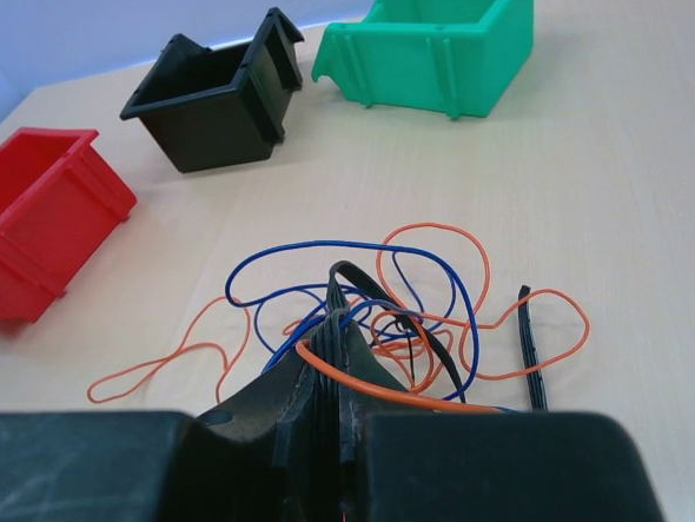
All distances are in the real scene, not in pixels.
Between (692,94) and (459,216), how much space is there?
0.19 metres

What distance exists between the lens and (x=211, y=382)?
29.6 centimetres

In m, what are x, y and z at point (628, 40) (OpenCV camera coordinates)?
(0.234, -0.184, 0.387)

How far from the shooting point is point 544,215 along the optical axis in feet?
0.98

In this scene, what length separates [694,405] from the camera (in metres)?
0.21

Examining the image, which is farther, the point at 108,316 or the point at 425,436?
the point at 108,316

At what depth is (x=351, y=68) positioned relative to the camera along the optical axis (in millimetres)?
410

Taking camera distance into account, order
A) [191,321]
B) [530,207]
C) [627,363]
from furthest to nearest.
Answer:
1. [191,321]
2. [530,207]
3. [627,363]

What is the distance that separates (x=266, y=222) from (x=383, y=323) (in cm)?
14.9

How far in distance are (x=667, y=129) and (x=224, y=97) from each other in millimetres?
323

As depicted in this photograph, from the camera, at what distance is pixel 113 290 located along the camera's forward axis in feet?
1.25

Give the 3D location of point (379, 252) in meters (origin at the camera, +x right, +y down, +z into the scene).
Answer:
(0.022, -0.005, 0.319)

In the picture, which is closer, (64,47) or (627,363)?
(627,363)

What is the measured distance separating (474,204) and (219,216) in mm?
212

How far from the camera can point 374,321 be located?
0.868 ft

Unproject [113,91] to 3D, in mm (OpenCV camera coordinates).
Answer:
(-327, -237, 653)

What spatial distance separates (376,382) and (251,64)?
1.183 feet

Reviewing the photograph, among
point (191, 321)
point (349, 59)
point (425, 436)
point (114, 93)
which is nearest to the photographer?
point (425, 436)

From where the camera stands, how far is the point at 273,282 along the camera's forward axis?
33.4 cm

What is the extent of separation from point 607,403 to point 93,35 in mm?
780

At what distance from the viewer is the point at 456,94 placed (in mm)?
369

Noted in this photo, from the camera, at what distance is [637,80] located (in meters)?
0.35

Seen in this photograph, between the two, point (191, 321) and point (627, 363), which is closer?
point (627, 363)
